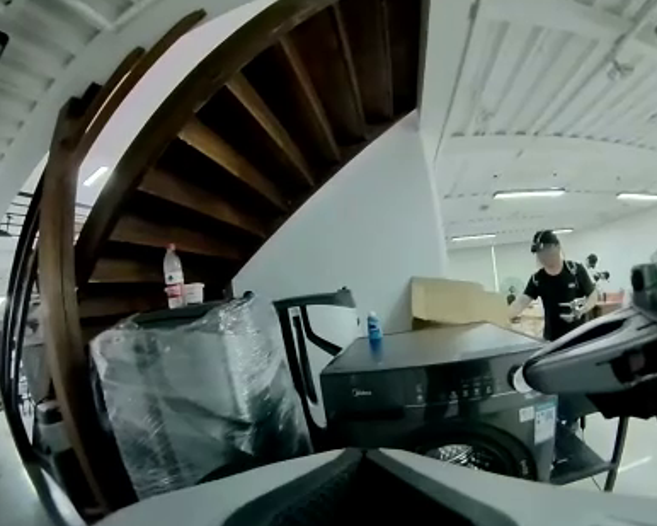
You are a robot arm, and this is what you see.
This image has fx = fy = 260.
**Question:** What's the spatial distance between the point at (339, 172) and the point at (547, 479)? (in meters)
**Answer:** Straight line: 2.226 m.

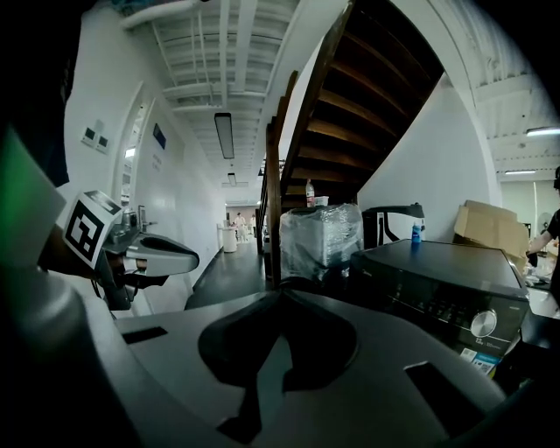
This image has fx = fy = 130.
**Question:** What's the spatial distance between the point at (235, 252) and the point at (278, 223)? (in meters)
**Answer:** Straight line: 2.993 m.

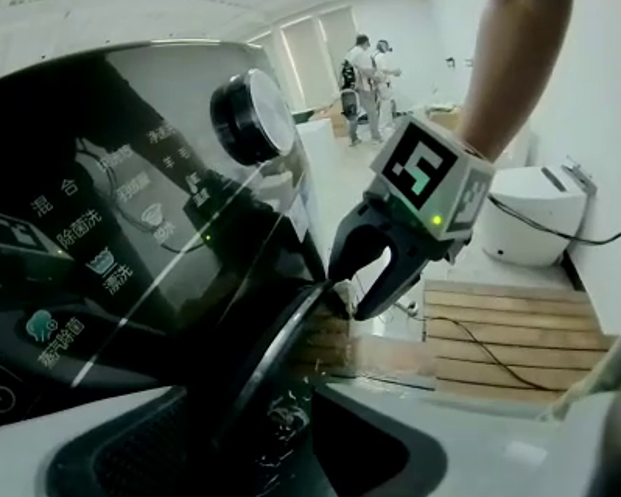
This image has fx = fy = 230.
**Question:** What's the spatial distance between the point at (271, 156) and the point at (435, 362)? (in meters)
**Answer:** Straight line: 1.015 m.

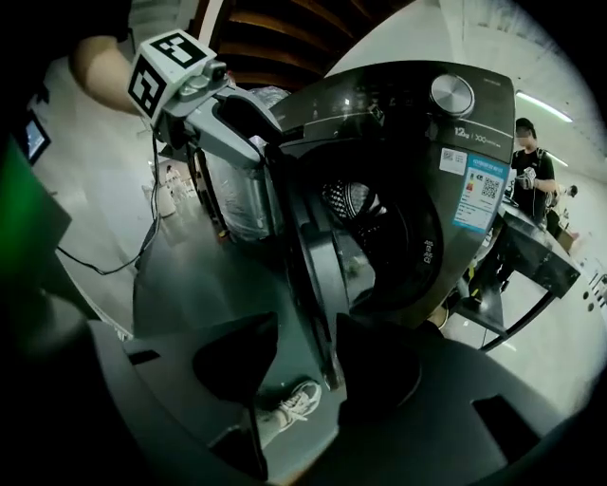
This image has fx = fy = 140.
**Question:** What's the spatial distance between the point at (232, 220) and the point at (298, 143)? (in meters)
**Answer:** Straight line: 0.839 m.

